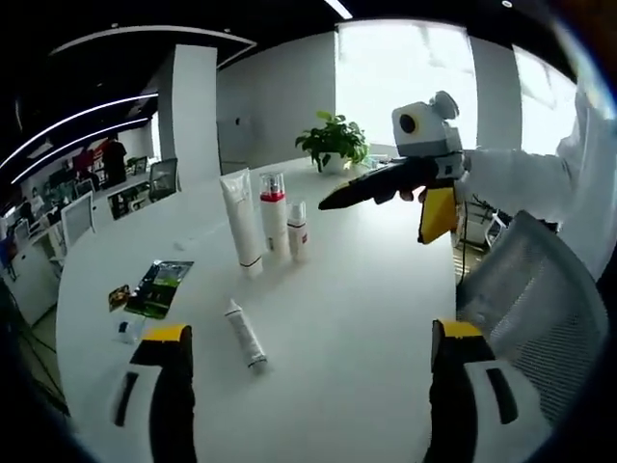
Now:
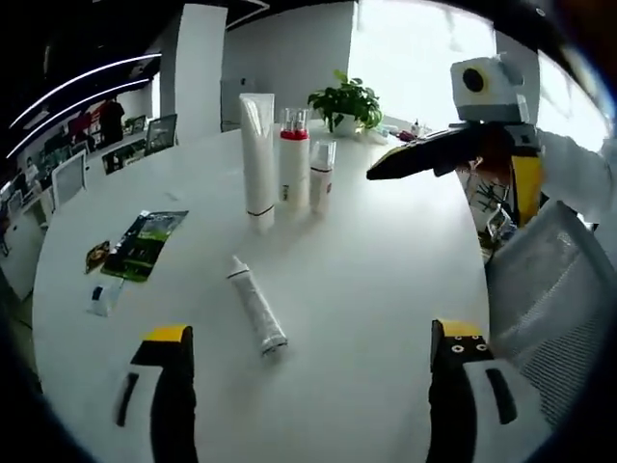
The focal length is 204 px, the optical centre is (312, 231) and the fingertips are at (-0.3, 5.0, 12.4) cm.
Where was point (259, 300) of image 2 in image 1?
[247, 330]
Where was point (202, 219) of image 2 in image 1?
[205, 268]
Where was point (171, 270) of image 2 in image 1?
[182, 310]
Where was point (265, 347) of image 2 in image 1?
[250, 362]
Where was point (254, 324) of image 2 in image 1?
[243, 347]
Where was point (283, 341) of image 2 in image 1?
[263, 358]
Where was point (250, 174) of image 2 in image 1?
[236, 235]
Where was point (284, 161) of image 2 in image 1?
[266, 219]
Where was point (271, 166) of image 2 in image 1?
[253, 227]
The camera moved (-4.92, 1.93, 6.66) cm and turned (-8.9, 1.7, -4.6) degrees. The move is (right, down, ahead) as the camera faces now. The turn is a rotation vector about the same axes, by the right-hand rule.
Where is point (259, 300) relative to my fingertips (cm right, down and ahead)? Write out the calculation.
Match in image 1: (247, 330)
Lens distortion: too large to triangulate
Depth ≈ 16.8 cm
Right of the camera ≈ -4.6 cm
Down from the camera ≈ 6.0 cm
Offset = (right, down, depth) - fingertips = (-4.6, 6.0, 16.8) - (-0.3, 5.0, 12.4) = (-4.3, 1.0, 4.4) cm
Between the fingers? no
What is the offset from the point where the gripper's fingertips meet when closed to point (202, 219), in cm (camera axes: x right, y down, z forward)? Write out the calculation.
Match in image 1: (205, 268)
Lens distortion: too large to triangulate
Depth ≈ 29.8 cm
Right of the camera ≈ -17.8 cm
Down from the camera ≈ -2.0 cm
Offset = (right, down, depth) - fingertips = (-17.8, -2.0, 29.8) - (-0.3, 5.0, 12.4) = (-17.5, -7.0, 17.4) cm
Between the fingers? no
